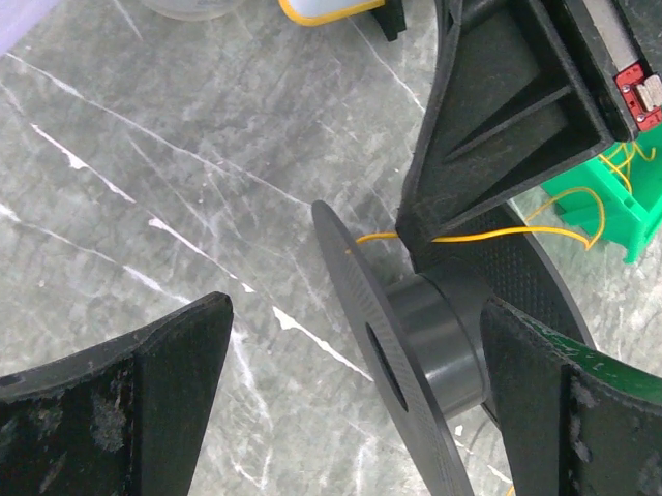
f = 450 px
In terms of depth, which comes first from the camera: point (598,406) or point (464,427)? point (598,406)
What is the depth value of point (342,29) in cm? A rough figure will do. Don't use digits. thirty-seven centimetres
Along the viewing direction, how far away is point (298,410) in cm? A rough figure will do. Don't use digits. thirty-four centimetres
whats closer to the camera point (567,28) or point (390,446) point (567,28)
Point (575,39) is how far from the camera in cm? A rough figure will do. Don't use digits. thirteen centimetres
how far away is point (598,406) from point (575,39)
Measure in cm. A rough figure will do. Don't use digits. eleven centimetres
